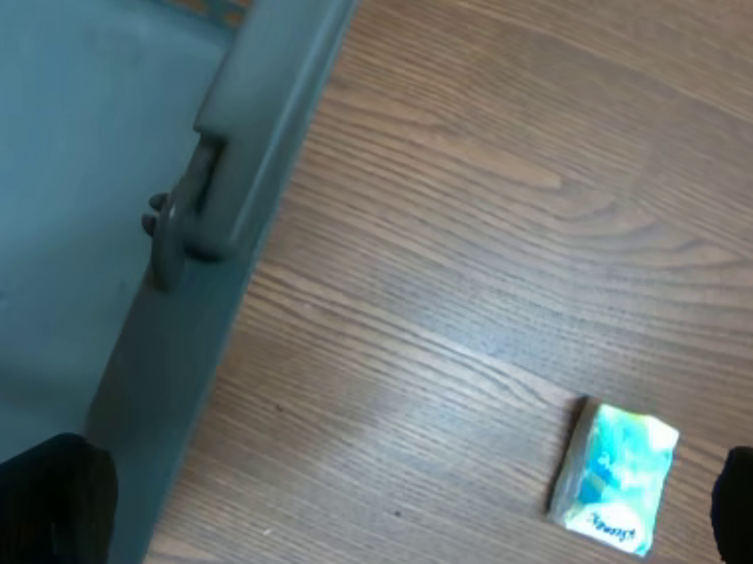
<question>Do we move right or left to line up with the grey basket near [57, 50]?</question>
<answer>left</answer>
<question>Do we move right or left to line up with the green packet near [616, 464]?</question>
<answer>right</answer>
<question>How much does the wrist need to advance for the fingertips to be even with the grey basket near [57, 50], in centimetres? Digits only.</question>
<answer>32.2</answer>
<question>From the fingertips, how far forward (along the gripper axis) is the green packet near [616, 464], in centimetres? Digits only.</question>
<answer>19.3</answer>
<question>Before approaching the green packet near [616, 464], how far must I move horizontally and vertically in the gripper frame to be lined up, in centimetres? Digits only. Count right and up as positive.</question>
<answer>(11.6, -18.9)</answer>
